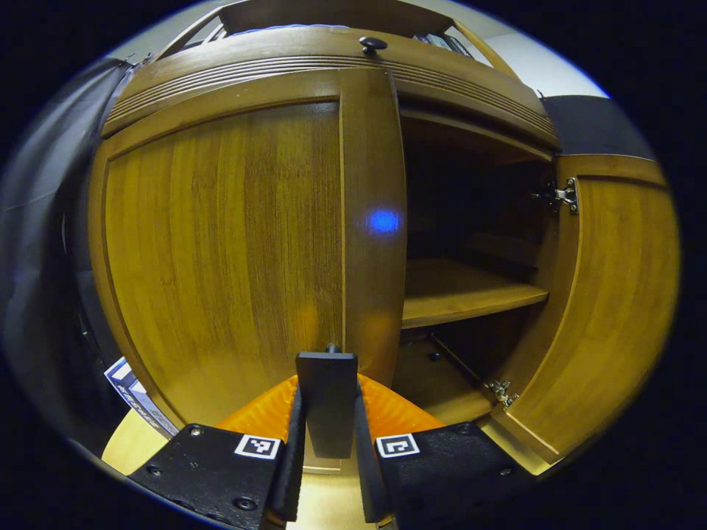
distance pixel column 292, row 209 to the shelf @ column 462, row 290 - 24 cm
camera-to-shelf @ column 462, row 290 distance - 27 cm
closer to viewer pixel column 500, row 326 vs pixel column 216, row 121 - pixel column 216, row 121
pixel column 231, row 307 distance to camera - 13 cm
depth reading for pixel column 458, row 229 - 44 cm
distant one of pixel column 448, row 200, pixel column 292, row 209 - pixel column 448, row 200
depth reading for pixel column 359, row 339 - 14 cm
